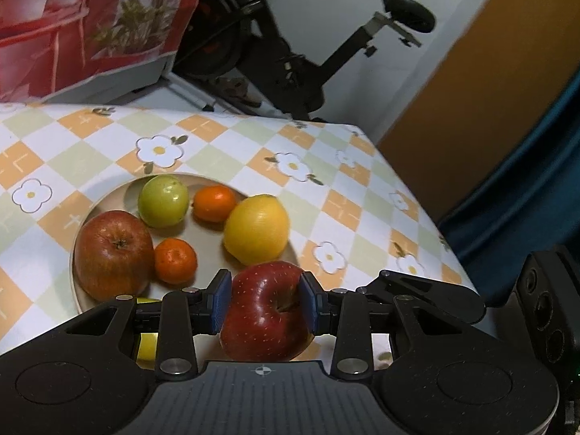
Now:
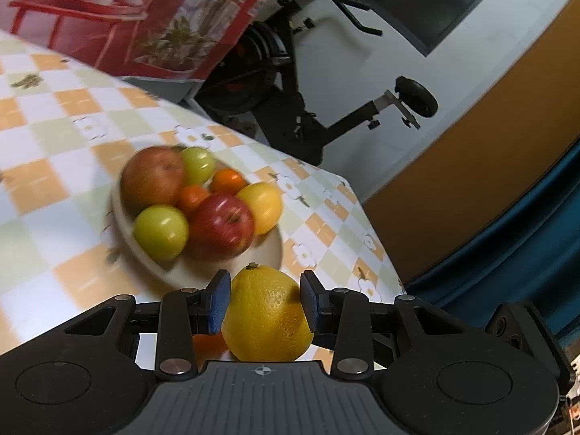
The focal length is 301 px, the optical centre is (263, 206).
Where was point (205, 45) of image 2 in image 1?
[164, 16]
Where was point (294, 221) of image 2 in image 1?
[309, 213]
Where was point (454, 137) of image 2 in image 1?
[464, 53]
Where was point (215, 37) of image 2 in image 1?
[173, 4]
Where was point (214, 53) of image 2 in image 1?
[177, 20]
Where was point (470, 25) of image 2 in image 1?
out of view
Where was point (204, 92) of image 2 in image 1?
[181, 62]
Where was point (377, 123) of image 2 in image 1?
[374, 49]
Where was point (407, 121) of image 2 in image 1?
[406, 40]
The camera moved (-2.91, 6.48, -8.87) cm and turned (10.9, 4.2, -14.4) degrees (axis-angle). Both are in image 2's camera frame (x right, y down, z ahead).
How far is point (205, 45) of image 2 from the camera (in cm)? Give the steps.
Same point in image 1: (164, 16)
Lens distortion: too large to triangulate
Depth by eye ~ 107.7 cm
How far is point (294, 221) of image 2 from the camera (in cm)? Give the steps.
Same point in image 1: (309, 213)
Lens distortion: small
Without the rotation = (309, 213) rotated by (-10.9, -4.2, 14.4) degrees = (277, 279)
Disparity in y = 279 - 221 = 58 px
Pixels from centre = 279 - 206 = 73 px
Depth = (focal length * move down - pixels from centre * move ahead) / disparity = (301 * 6.48 - 73 * (-8.87)) / 58 = (1950.48 - (-647.51)) / 58 = 2597.99 / 58 = 44.8 cm
